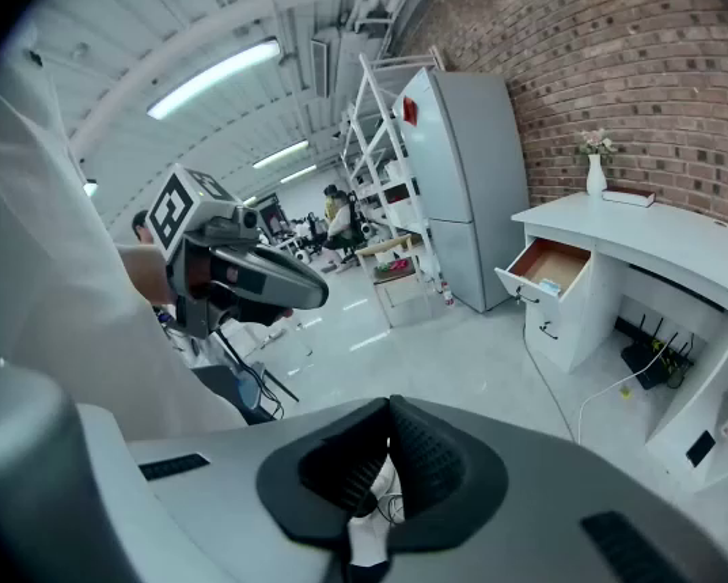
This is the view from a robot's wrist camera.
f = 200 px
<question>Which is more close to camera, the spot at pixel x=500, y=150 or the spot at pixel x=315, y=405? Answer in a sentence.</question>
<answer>Between the spot at pixel x=500, y=150 and the spot at pixel x=315, y=405, the lens is nearest to the spot at pixel x=500, y=150.</answer>
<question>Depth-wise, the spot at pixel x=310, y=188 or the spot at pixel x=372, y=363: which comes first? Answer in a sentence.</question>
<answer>Between the spot at pixel x=310, y=188 and the spot at pixel x=372, y=363, the one more in the foreground is the spot at pixel x=372, y=363.</answer>
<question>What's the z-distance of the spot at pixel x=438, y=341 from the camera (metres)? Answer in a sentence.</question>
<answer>The camera sees the spot at pixel x=438, y=341 at a depth of 1.41 meters.</answer>
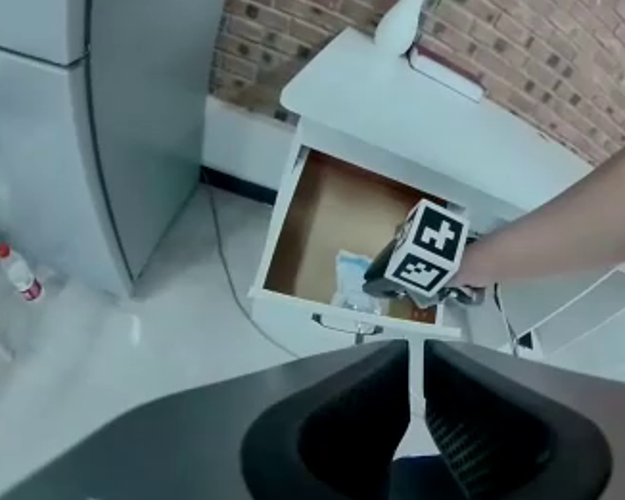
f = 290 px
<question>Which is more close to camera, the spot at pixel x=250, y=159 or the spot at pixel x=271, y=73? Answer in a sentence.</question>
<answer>Between the spot at pixel x=250, y=159 and the spot at pixel x=271, y=73, the lens is nearest to the spot at pixel x=271, y=73.</answer>
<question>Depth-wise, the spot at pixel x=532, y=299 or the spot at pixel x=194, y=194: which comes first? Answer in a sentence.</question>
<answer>Between the spot at pixel x=532, y=299 and the spot at pixel x=194, y=194, the one more in the foreground is the spot at pixel x=532, y=299.</answer>
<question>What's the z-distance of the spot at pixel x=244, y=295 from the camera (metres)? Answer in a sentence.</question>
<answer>The camera sees the spot at pixel x=244, y=295 at a depth of 1.09 meters.</answer>
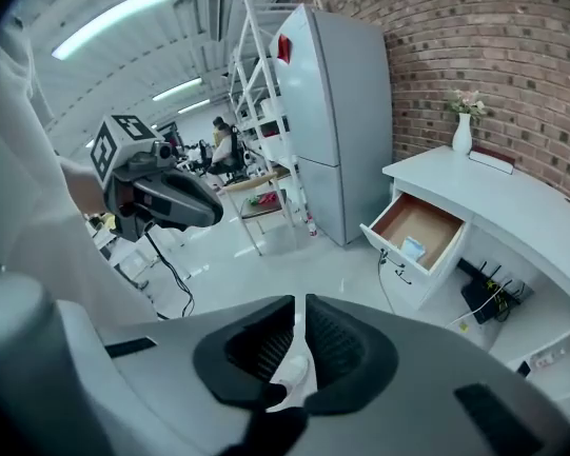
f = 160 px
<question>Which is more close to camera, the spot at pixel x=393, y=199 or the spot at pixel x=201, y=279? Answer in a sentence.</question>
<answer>Between the spot at pixel x=393, y=199 and the spot at pixel x=201, y=279, the lens is nearest to the spot at pixel x=393, y=199.</answer>
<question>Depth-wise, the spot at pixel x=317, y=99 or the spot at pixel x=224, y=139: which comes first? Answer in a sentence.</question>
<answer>Between the spot at pixel x=317, y=99 and the spot at pixel x=224, y=139, the one more in the foreground is the spot at pixel x=317, y=99.</answer>
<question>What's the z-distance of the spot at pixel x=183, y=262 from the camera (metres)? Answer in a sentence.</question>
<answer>The camera sees the spot at pixel x=183, y=262 at a depth of 1.76 meters.</answer>
